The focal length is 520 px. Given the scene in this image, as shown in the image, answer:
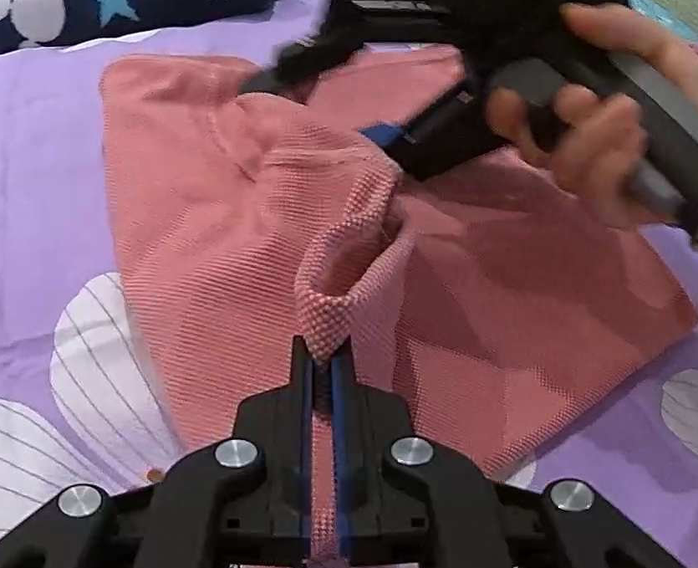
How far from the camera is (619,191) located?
0.561ft

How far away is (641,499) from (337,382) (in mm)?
161

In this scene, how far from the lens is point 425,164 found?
0.258 meters

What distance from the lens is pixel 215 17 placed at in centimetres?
38.1

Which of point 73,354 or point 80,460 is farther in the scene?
point 73,354

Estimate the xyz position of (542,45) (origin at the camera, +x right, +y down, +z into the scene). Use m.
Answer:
(0.080, -0.094, 0.182)

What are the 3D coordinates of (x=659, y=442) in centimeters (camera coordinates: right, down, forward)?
(14.3, 7.7, 19.8)

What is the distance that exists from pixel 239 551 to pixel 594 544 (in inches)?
2.11

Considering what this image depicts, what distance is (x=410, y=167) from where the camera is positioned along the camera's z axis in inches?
10.21

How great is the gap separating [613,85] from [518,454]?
0.142 m

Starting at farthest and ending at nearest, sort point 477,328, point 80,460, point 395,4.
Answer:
point 477,328, point 395,4, point 80,460

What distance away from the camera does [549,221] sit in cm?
25.9

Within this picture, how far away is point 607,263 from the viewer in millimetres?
250

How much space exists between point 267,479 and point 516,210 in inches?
8.63

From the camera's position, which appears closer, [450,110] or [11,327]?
[11,327]

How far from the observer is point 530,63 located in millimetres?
186

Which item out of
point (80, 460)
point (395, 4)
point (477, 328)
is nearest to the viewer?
point (80, 460)

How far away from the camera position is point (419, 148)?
25.2 centimetres

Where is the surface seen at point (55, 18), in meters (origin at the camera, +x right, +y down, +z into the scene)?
(-0.260, -0.228, 0.355)

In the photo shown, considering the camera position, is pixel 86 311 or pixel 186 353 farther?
pixel 86 311

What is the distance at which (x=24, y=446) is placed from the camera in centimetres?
14.8

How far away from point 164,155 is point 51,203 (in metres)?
0.070

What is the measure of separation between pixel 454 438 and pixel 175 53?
31.2 cm
